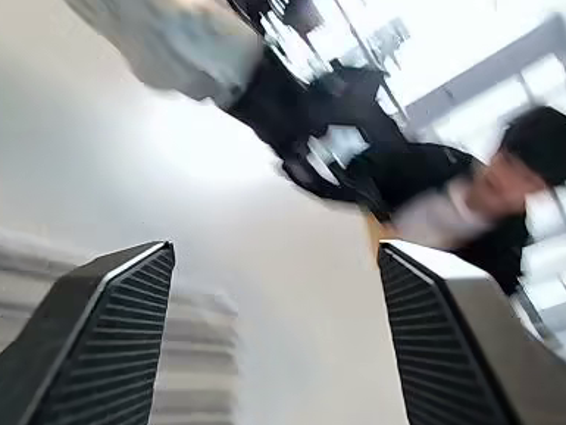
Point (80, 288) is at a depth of 69 mm.
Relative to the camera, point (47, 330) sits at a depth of 62 mm.
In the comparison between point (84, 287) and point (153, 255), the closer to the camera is point (84, 287).
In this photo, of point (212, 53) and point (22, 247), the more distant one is point (212, 53).
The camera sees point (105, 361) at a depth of 68 mm.
